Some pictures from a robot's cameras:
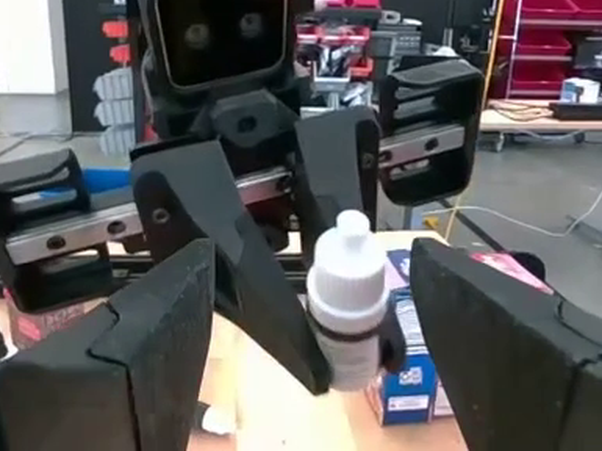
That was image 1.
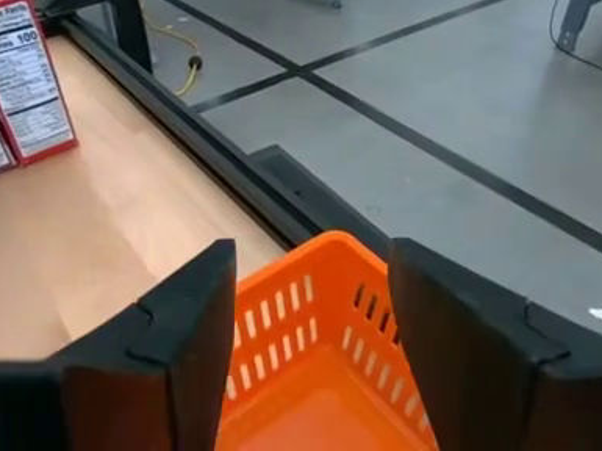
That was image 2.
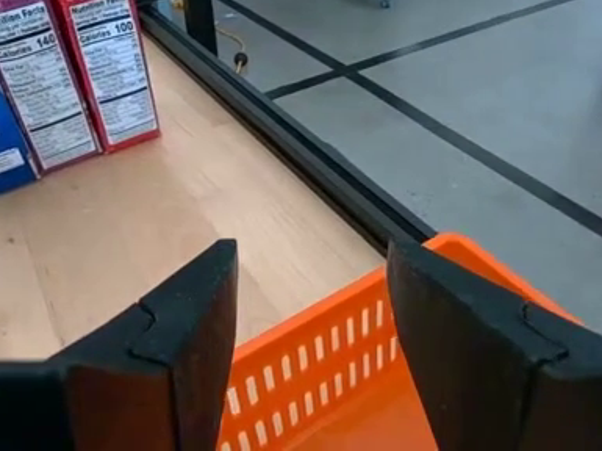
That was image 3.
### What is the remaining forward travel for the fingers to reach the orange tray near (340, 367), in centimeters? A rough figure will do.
Around 6cm

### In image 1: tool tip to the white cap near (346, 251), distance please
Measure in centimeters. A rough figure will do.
Around 1cm

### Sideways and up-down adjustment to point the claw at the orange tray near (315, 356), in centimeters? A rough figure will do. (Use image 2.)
1cm to the right, then 9cm down

